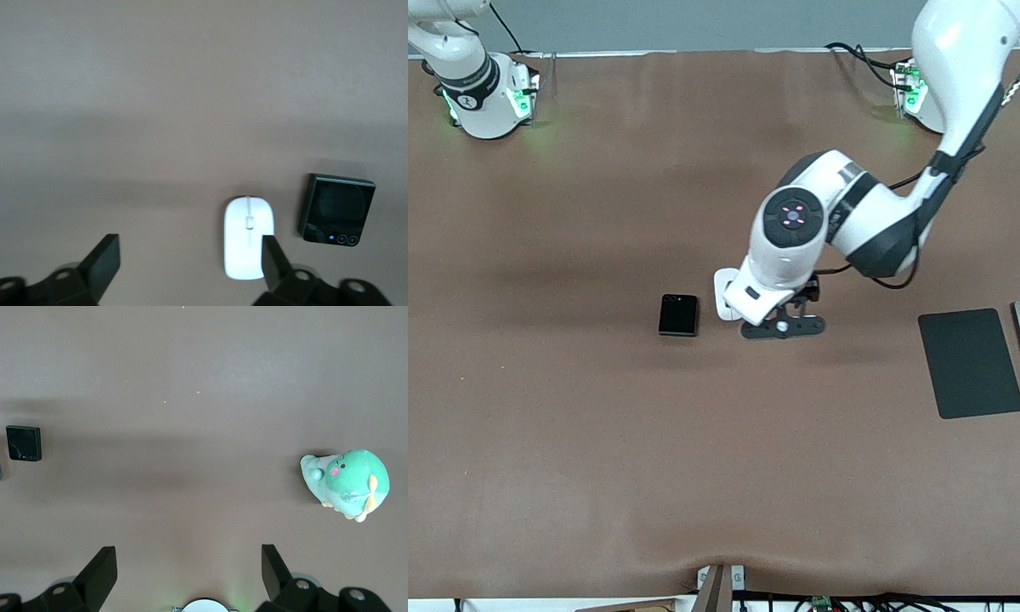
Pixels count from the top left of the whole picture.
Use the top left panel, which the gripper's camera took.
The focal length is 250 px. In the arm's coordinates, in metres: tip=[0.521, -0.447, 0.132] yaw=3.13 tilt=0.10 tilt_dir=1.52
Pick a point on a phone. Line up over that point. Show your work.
Phone: at (337, 208)
Spot straight below the gripper: (197, 186)
Error right in the image ≈ 0.163 m
Error up in the image ≈ -0.026 m
Image right, in the arm's axes = (cos(yaw), sin(yaw)) = (cos(3.13), sin(3.13)) = (-1.000, 0.012)
Image up, in the arm's axes = (-sin(yaw), cos(yaw)) = (-0.012, -1.000)
Move = error right · image right + error up · image up = 0.163 · (-1.000, 0.012) + (-0.026) · (-0.012, -1.000) = (-0.163, 0.028) m
Target = tip + move = (0.521, -0.447) + (-0.163, 0.028) = (0.358, -0.419) m
Length of the move = √((-0.163)² + 0.028²) = 0.165 m
Already lined up (within 0.02 m)? 0.165 ≥ 0.02, so no
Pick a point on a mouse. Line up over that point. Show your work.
Mouse: at (248, 245)
Spot straight below the gripper: (197, 186)
Error right in the image ≈ 0.058 m
Error up in the image ≈ -0.065 m
Image right, in the arm's axes = (cos(yaw), sin(yaw)) = (cos(3.13), sin(3.13)) = (-1.000, 0.012)
Image up, in the arm's axes = (-sin(yaw), cos(yaw)) = (-0.012, -1.000)
Move = error right · image right + error up · image up = 0.058 · (-1.000, 0.012) + (-0.065) · (-0.012, -1.000) = (-0.057, 0.066) m
Target = tip + move = (0.521, -0.447) + (-0.057, 0.066) = (0.464, -0.381) m
Length of the move = √((-0.057)² + 0.066²) = 0.087 m
Already lined up (within 0.02 m)? 0.087 ≥ 0.02, so no
